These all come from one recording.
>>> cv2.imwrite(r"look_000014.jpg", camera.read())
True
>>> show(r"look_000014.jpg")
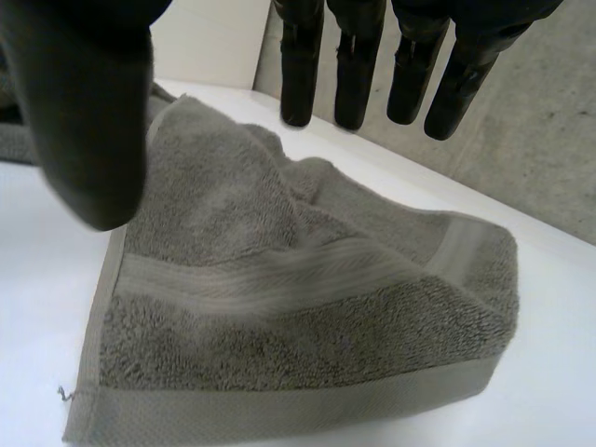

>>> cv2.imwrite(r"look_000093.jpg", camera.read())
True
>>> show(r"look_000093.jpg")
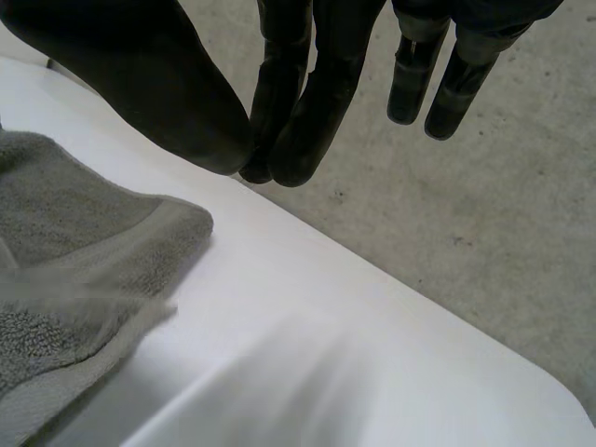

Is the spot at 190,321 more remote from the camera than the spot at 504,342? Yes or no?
no

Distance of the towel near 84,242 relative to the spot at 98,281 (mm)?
Taking depth into account, the spot at 98,281 and the towel near 84,242 are 57mm apart.

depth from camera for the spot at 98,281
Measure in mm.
From where the picture was taken, the spot at 98,281 is about 269mm away.

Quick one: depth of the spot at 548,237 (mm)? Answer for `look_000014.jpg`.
The spot at 548,237 has a depth from the camera of 514mm.

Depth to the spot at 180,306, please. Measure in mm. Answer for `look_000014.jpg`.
The spot at 180,306 lies at roughly 179mm from the camera.

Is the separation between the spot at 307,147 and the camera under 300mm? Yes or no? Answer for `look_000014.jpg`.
no

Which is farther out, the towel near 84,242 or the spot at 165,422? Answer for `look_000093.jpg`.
From the camera's viewpoint, the farther of the towel near 84,242 and the spot at 165,422 is the towel near 84,242.

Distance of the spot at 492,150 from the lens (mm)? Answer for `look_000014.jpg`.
The spot at 492,150 is at a depth of 624mm.

